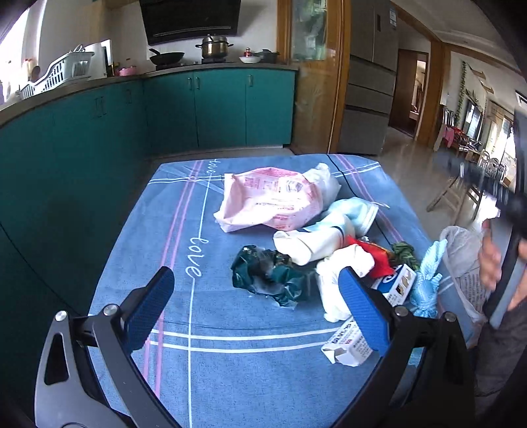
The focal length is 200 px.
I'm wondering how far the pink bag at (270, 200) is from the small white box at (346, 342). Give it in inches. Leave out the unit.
7.5
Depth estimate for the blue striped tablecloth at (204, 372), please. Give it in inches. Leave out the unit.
5.5
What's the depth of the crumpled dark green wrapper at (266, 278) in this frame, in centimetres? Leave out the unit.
19.0
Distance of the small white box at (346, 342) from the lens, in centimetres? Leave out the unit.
13.5
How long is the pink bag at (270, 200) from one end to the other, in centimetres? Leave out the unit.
13.5
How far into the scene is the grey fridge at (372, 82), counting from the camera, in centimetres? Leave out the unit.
138.9
